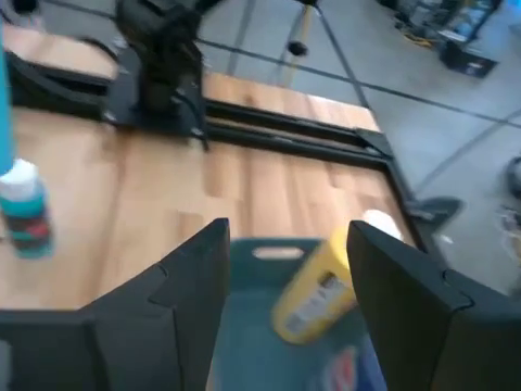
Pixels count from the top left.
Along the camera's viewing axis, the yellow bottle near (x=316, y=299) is 0.277 m out.
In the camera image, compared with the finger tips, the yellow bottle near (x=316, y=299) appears lower.
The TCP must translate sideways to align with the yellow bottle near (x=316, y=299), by 0.032 m right.
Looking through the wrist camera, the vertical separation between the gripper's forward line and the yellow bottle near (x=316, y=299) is 0.117 m down.
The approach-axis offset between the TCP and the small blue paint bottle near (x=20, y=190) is 0.146 m.
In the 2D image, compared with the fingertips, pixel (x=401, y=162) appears higher.
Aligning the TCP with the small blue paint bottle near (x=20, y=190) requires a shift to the left.
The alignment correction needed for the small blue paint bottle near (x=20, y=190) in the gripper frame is 0.189 m left and 0.030 m down.
